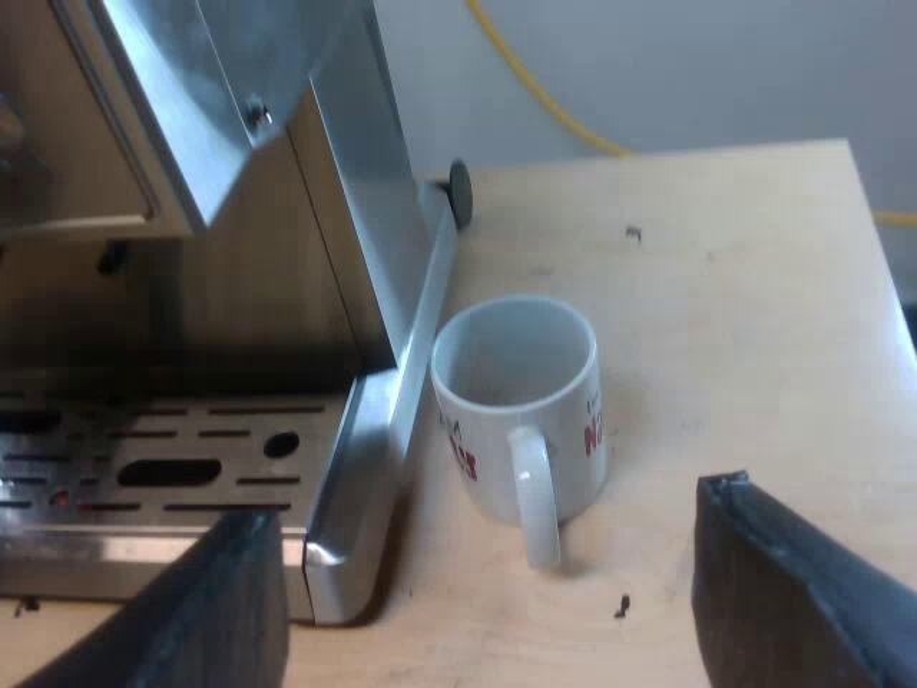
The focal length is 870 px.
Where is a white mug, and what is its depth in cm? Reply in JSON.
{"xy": [517, 387], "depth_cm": 47.3}
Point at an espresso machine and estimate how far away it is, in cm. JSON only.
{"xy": [215, 86], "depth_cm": 30.6}
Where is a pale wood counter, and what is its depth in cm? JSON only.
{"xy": [745, 301], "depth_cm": 55.9}
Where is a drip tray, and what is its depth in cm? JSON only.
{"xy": [237, 456], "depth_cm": 45.1}
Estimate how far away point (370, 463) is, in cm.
43.9
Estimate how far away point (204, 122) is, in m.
0.299
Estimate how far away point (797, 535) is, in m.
0.097
